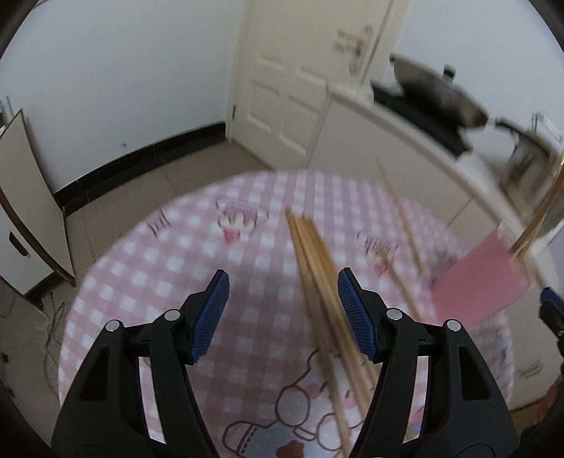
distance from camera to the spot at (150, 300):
13.7 cm
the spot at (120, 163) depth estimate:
106.3 cm
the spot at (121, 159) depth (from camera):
105.9 cm
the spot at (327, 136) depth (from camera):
49.7 cm
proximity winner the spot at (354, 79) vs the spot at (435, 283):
the spot at (435, 283)
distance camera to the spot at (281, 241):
20.3 cm
